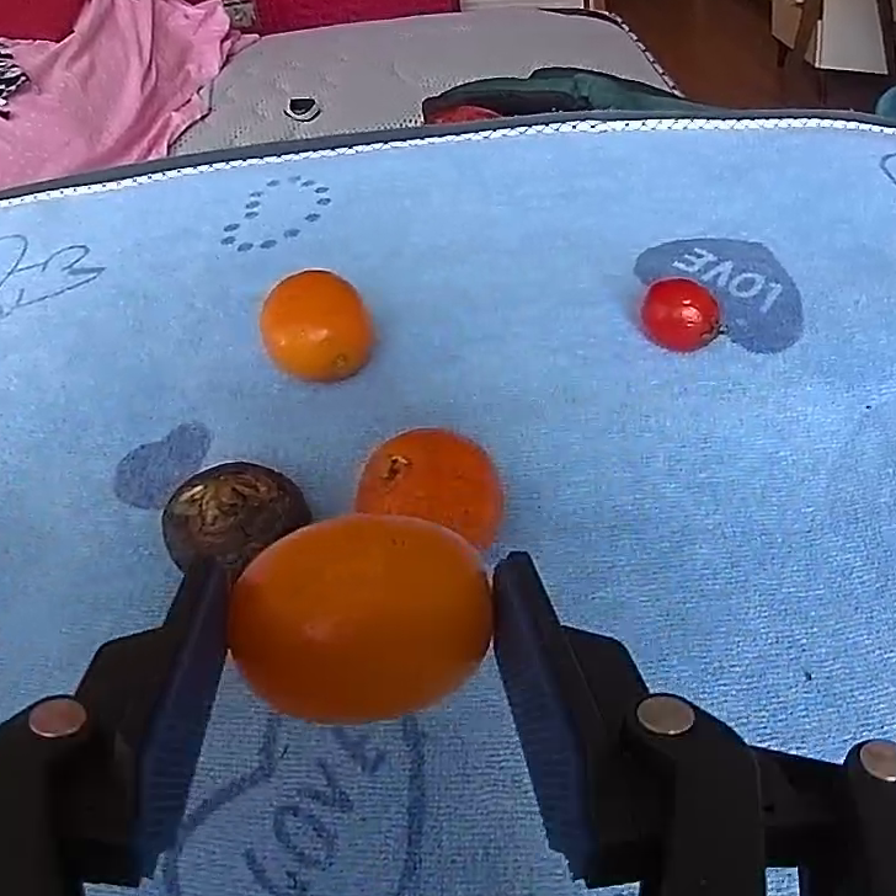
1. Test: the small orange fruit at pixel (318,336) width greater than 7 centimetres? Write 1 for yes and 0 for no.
0
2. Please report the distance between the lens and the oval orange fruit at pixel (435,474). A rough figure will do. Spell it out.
nineteen centimetres
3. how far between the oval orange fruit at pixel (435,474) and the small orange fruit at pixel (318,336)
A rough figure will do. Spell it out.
eight centimetres
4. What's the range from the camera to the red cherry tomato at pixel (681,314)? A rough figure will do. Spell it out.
twenty-three centimetres
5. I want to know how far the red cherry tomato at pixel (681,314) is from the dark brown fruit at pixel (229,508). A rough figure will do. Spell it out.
fifteen centimetres
